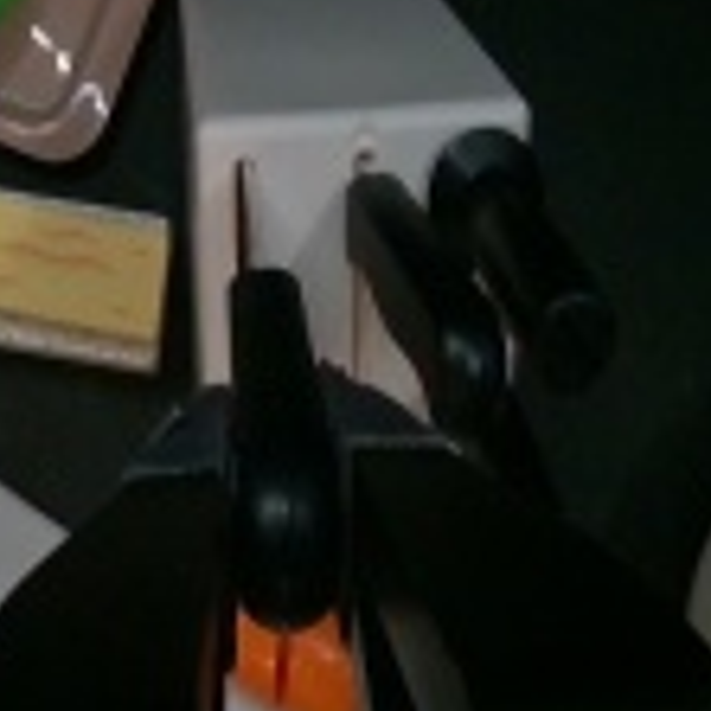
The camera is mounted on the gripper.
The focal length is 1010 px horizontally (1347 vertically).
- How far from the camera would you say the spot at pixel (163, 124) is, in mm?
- Approx. 341 mm.
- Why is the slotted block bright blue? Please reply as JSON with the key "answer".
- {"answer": "The slotted block isn't bright blue; it is a pale white or grey."}
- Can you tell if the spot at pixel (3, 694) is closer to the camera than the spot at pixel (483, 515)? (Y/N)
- Y.
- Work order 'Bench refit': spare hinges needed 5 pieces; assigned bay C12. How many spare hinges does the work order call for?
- 5 pieces
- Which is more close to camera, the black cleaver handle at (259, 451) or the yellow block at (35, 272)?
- The black cleaver handle.
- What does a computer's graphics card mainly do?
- It produces the images that are shown on the screen.
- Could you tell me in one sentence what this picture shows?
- Dark gripper jaws reach toward a pale, slotted block with black handles in front of it, on a dark surface with a yellowish rectangular object and part of a shiny tray-like item to the left.
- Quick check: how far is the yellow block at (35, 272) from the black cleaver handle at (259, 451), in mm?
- Approx. 206 mm.
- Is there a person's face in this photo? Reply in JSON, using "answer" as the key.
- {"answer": "no"}
